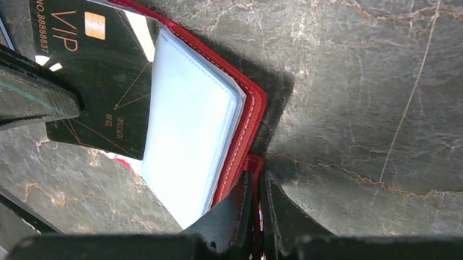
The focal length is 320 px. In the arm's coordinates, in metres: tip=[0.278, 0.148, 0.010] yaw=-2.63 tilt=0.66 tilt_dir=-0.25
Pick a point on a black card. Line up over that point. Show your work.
Black card: pixel (106, 71)
Going straight down, the gripper lands at: (262, 172)
Gap right in the picture ≈ -0.079 m
Gap up in the picture ≈ 0.042 m
Picture right, in the arm's axes = (cos(yaw), sin(yaw)) = (cos(-2.63), sin(-2.63)) = (-0.872, -0.490)
Picture up, in the arm's axes = (-sin(yaw), cos(yaw)) = (0.490, -0.872)
Move = gap right * picture right + gap up * picture up = -0.079 * (-0.872, -0.490) + 0.042 * (0.490, -0.872) = (0.089, 0.002) m
Target = tip + move = (0.278, 0.148) + (0.089, 0.002) = (0.367, 0.150) m
Distance to move = sqrt(0.089^2 + 0.002^2) = 0.089 m
Lined up before the move (within 0.02 m)? 0.089 >= 0.02, so no
